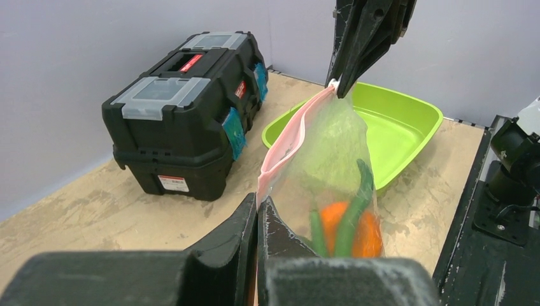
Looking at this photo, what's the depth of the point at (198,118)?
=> 43.3 centimeters.
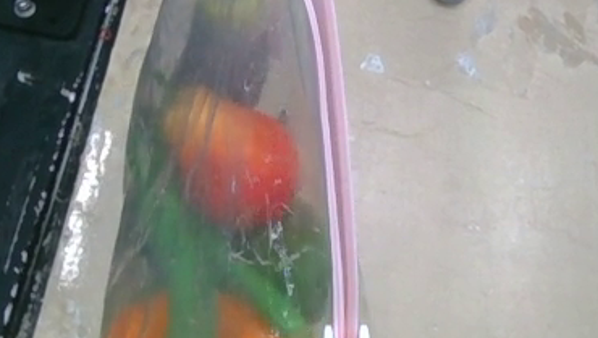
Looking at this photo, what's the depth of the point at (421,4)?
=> 52.7 centimeters.
